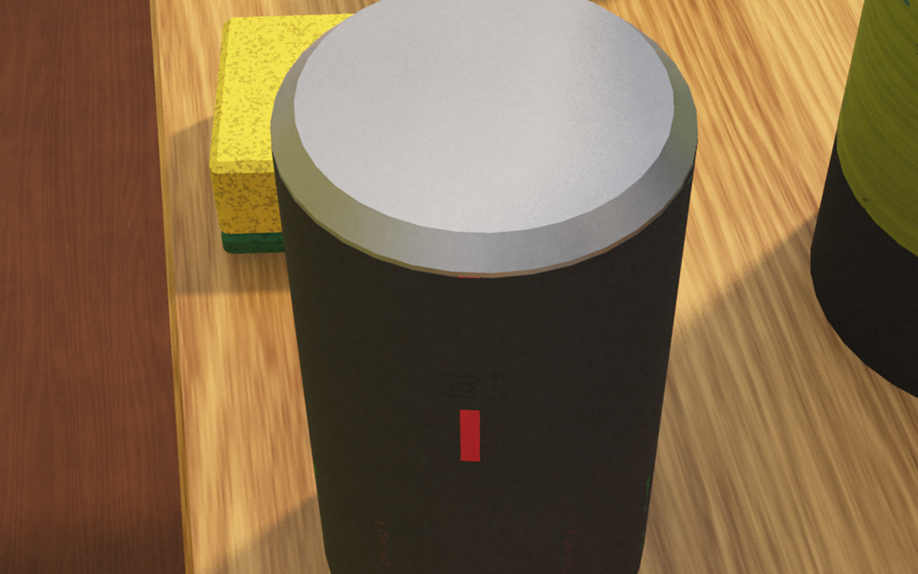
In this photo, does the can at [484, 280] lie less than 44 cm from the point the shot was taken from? yes
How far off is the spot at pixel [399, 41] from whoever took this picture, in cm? 25.6 cm
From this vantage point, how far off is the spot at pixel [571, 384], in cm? 25.1 cm
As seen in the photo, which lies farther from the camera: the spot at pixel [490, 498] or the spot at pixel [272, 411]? the spot at pixel [272, 411]
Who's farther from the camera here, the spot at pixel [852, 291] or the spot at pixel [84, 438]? the spot at pixel [84, 438]
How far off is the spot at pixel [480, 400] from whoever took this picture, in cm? 24.9 cm
